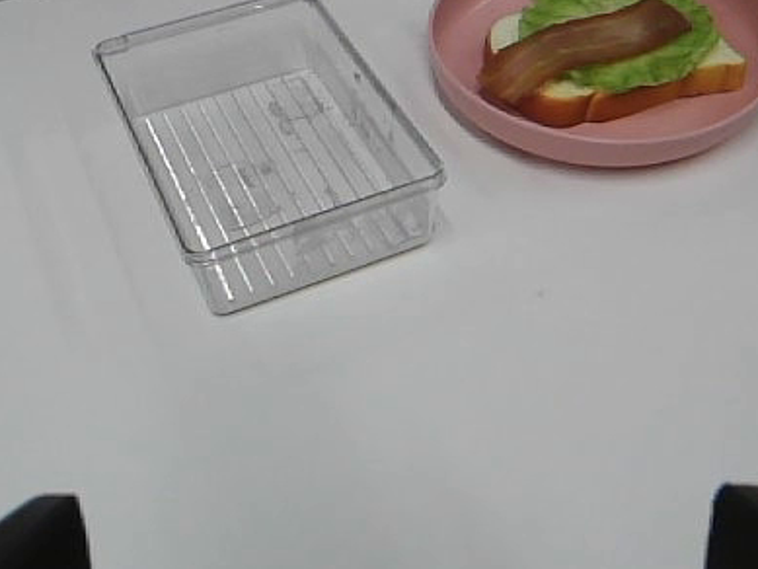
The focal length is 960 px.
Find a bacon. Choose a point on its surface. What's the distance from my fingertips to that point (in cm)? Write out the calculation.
Where the fingertips would meet: pixel (393, 557), depth ≈ 12.1 cm
Bacon: pixel (642, 26), depth ≈ 55.9 cm
Forward = object depth - fingertip depth = 55.9 - 12.1 = 43.8 cm
Right of the fingertips ≈ 14.4 cm
Down from the fingertips ≈ -19.3 cm
Total distance = sqrt(forward^2 + right^2 + down^2) = sqrt(43.8^2 + 14.4^2 + (-19.3)^2) = 50.0 cm
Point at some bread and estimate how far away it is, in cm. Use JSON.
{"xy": [560, 104], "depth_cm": 54.6}
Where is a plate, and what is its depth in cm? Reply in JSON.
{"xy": [673, 131], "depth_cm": 54.8}
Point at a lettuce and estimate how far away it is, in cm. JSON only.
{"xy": [564, 0], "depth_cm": 60.0}
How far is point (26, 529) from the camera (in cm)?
10.4
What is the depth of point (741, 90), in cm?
56.4
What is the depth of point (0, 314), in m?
0.480
